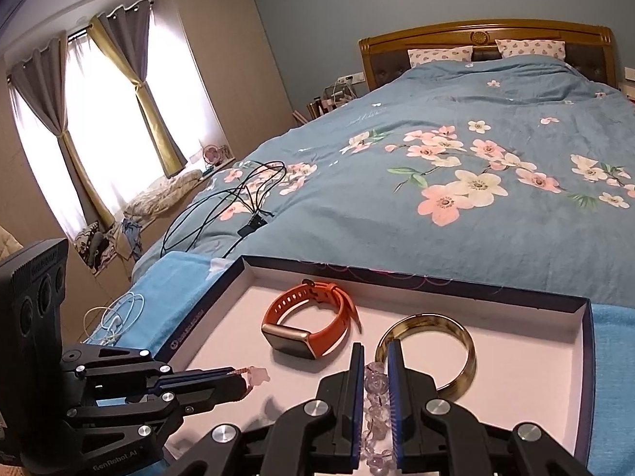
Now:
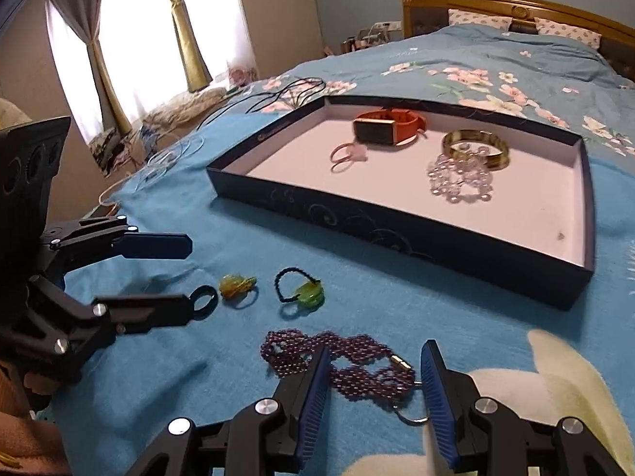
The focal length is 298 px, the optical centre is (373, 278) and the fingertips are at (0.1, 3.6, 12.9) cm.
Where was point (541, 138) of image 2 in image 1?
[526, 309]
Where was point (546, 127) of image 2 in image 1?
[535, 291]
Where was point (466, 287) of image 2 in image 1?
out of view
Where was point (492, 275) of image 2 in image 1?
out of view
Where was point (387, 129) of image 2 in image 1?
[302, 344]
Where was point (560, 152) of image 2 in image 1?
[554, 322]
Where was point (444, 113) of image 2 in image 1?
[384, 284]
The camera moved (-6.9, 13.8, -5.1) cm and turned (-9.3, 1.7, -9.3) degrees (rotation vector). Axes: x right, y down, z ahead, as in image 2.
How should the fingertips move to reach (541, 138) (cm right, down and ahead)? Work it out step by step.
In image 1: (526, 309)
Lens distortion: too large to triangulate
Depth by eye: about 22.4 cm
Right of the camera: about 15.8 cm
Down from the camera: about -13.1 cm
From the fingertips = (right, down, depth) - fingertips = (15.8, -13.1, 22.4) - (0.1, 3.6, 12.9) = (15.7, -16.7, 9.5) cm
Is that point where the fingertips would close? no
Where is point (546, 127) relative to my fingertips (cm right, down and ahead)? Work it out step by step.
In image 1: (535, 291)
Lens distortion: too large to triangulate
Depth by eye: about 21.6 cm
Right of the camera: about 16.1 cm
Down from the camera: about -14.1 cm
From the fingertips = (right, down, depth) - fingertips = (16.1, -14.1, 21.6) - (0.1, 3.6, 12.9) = (16.0, -17.7, 8.7) cm
Is that point where the fingertips would close? no
